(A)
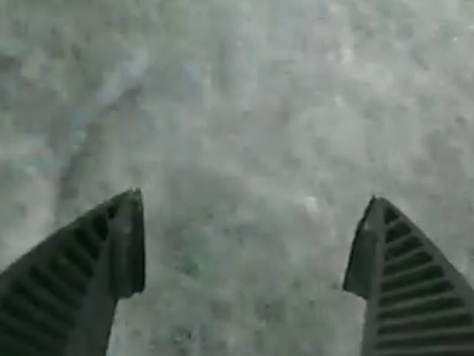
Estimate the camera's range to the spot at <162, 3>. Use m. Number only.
0.155
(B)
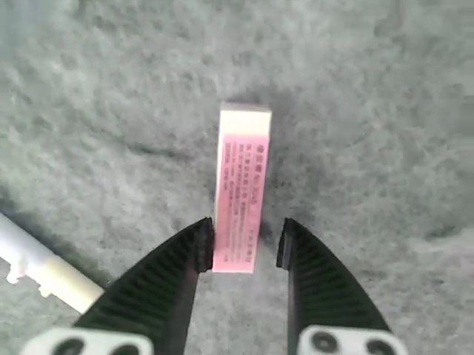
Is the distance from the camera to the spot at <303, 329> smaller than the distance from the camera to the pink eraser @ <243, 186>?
Yes.
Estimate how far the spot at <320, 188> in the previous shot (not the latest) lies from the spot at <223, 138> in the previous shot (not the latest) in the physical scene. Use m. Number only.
0.025
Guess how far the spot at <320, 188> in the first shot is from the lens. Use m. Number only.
0.154
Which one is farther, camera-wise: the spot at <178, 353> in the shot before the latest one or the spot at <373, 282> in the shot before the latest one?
spot at <178, 353> in the shot before the latest one
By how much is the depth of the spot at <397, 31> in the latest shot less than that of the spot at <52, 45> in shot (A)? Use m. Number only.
0.045
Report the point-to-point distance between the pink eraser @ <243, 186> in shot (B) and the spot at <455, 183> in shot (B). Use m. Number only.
0.079
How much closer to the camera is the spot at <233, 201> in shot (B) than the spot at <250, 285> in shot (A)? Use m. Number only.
0.031
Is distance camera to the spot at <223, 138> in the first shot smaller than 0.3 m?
Yes.
